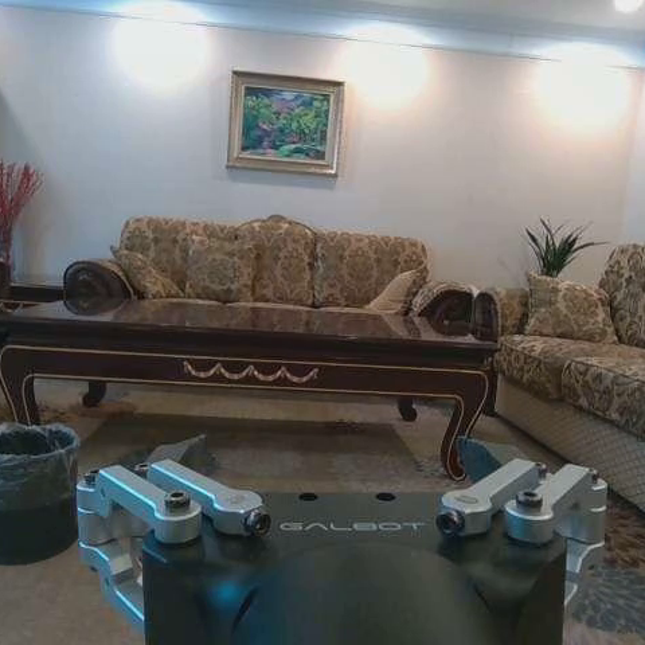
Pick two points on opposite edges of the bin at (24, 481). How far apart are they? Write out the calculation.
Physical size ≈ 34.4 cm
Opposite edges: (23, 563), (25, 425)
Size in the image = √((25 - 23)² + (563 - 425)²) = 138 px
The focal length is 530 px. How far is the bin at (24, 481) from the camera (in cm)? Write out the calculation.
Depth = focal length × physical size / size in the image = 530 × 34.4 / 138 = 132.1 cm
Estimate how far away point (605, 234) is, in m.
3.962
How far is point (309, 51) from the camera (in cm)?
364.9
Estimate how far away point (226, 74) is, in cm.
363.0
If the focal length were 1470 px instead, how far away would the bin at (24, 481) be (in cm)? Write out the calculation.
Depth = focal length × physical size / size in the image = 1470 × 34.4 / 138 = 366.4 cm
